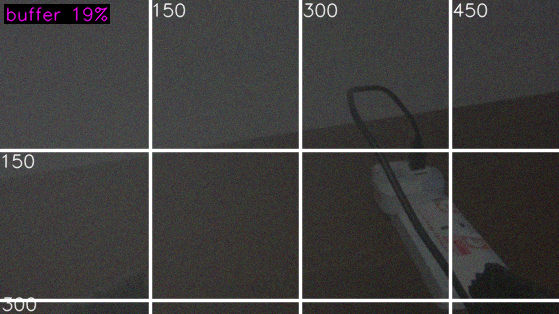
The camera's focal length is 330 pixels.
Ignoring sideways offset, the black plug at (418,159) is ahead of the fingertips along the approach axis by 0.246 m.
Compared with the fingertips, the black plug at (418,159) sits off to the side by 0.117 m right.
